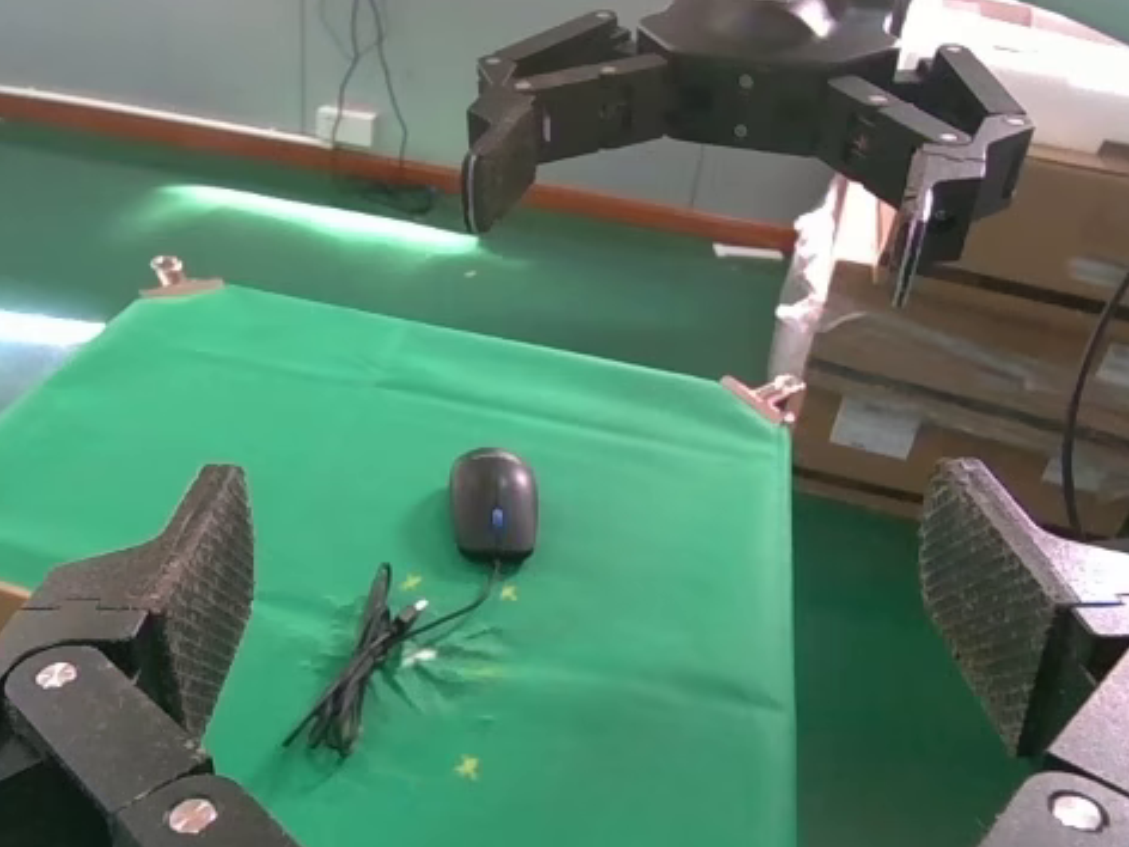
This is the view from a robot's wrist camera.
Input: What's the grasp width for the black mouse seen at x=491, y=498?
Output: about 0.057 m
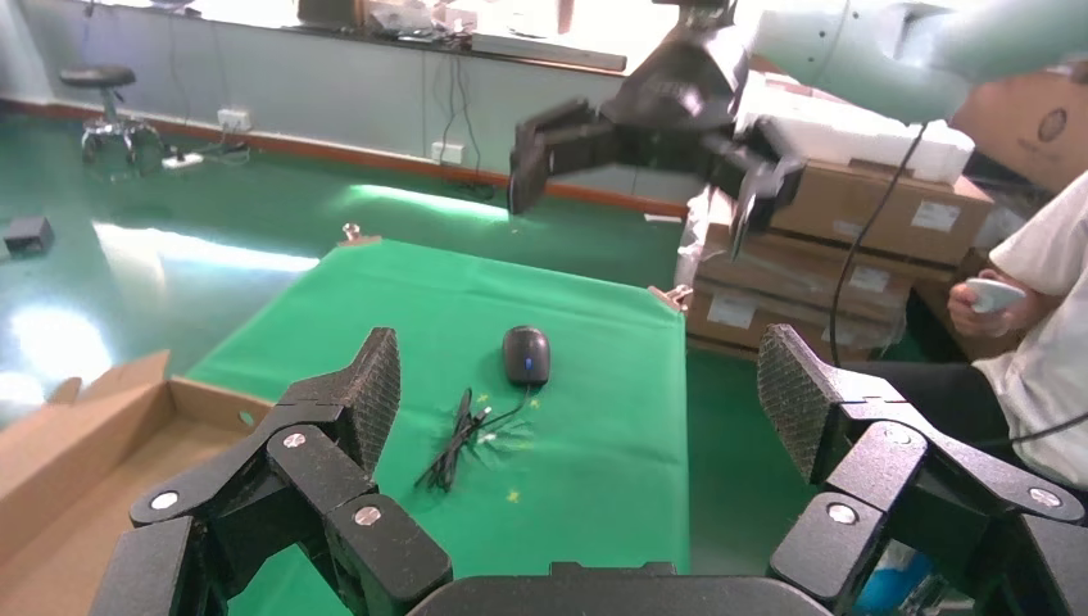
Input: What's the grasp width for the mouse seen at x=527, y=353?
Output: about 0.046 m
